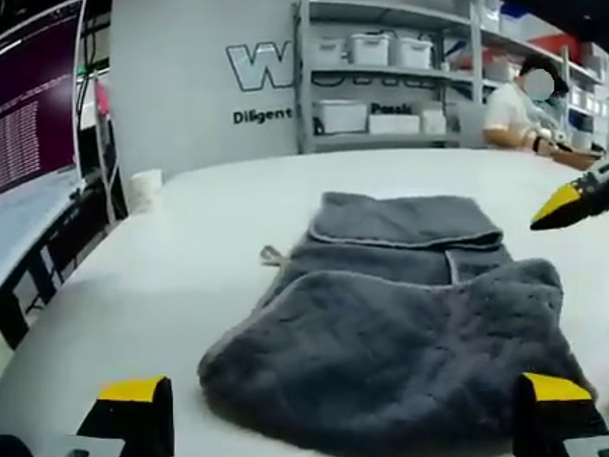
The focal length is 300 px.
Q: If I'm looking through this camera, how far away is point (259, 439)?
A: 14.2 centimeters
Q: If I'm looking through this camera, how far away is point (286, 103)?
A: 256.8 centimeters
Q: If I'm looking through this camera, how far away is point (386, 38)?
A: 187.1 centimeters
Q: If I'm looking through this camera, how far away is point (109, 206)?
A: 221.4 centimeters
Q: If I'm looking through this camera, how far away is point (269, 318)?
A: 21.1 centimeters
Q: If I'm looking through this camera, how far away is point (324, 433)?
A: 13.5 centimeters
